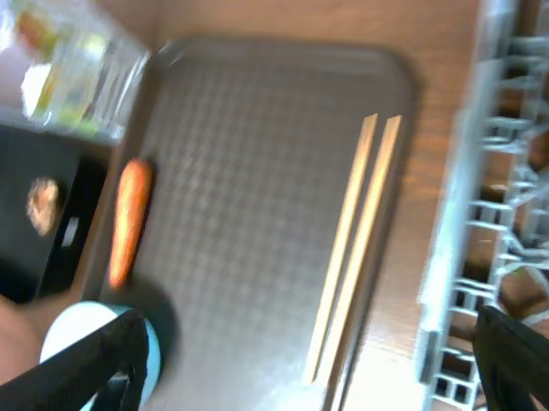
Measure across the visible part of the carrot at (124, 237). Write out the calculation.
True span: about 13.7 cm
Opposite edges: (114, 288), (140, 159)
Span in pixels = sqrt((140 - 114)^2 + (288 - 159)^2) = 132 px
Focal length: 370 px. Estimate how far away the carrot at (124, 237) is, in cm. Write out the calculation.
Distance from the camera = focal length * true span / span in pixels = 370 * 13.7 / 132 = 38.4 cm
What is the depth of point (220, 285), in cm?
35.9
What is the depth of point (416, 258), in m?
0.306
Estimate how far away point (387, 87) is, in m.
0.330
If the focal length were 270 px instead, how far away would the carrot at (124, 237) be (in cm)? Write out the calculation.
Distance from the camera = focal length * true span / span in pixels = 270 * 13.7 / 132 = 28.0 cm
